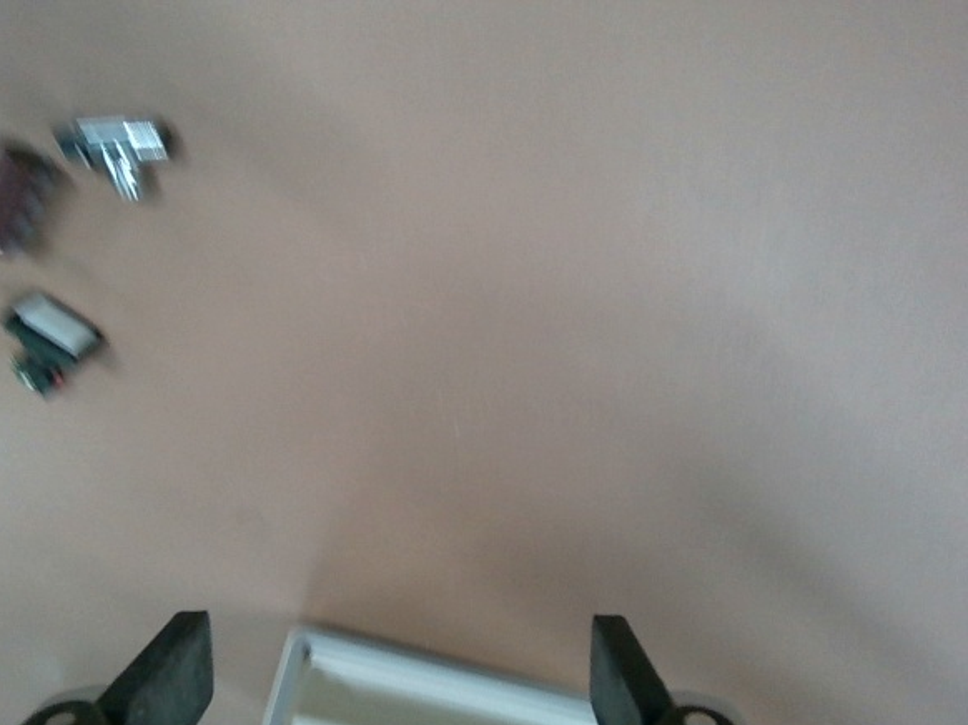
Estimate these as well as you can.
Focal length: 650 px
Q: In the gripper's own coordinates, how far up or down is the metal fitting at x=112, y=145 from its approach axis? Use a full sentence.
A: On the wrist cam picture, the metal fitting at x=112, y=145 is away from where the fingers aim, vertically, by 18.9 cm up.
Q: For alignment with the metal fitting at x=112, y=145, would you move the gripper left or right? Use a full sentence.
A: The lateral correction needed for the metal fitting at x=112, y=145 is to the left.
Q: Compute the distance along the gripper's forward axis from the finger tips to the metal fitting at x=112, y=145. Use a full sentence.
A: Along the tool axis, the metal fitting at x=112, y=145 sits beyond the tool tip by 20.5 cm.
